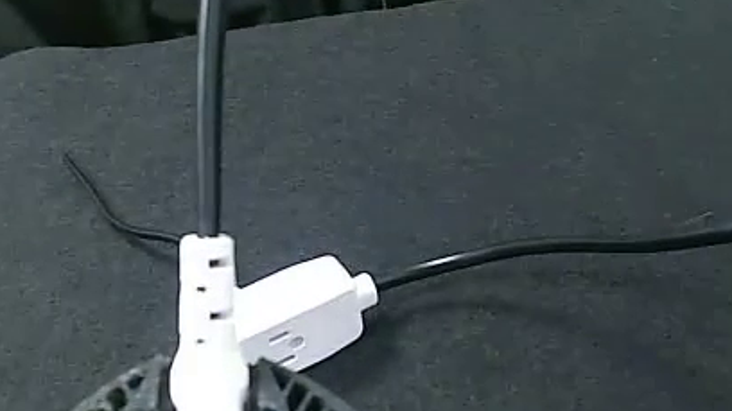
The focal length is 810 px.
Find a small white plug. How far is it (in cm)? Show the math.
Location: (296, 316)
Edge pixels: (285, 268), (325, 358)
Size in the image = sqrt((325 - 285)^2 + (358 - 268)^2) = 98 px
Physical size: about 3.2 cm
Depth = focal length * physical size / size in the image = 810 * 3.2 / 98 = 26.4 cm
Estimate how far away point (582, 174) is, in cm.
29.2
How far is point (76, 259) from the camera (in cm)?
33.4
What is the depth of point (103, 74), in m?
0.43
